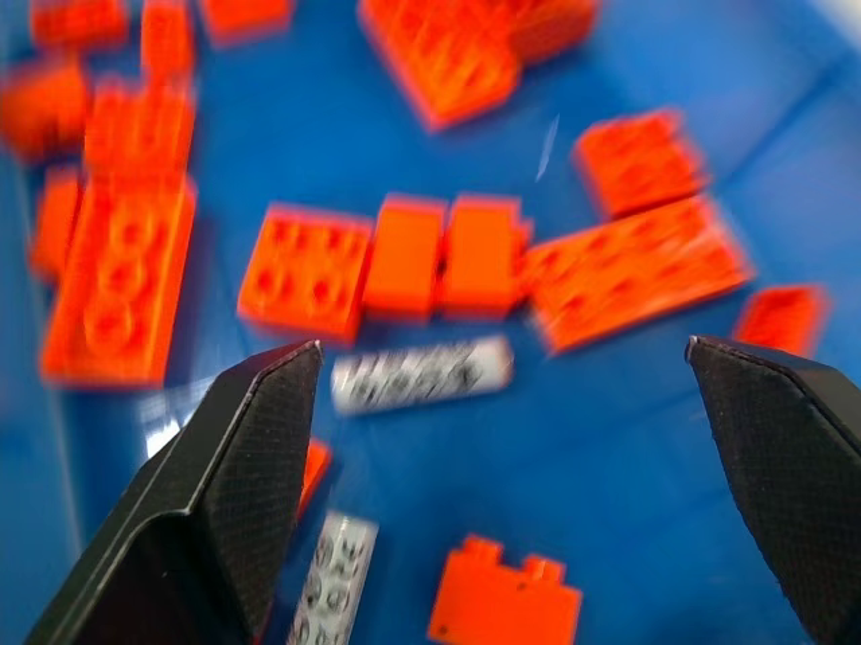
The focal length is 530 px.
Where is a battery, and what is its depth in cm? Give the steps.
Location: (452, 370)
Edges: (332, 388), (513, 362)
Span in the image = √((513 − 332)² + (388 − 362)²) = 183 px
Actual span ≈ 5.2 cm
Distance from the camera = focal length × actual span ÷ span in the image = 530 × 5.2 ÷ 183 = 15.1 cm
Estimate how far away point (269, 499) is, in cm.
7.5
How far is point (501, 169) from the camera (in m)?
0.183
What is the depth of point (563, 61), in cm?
20.2
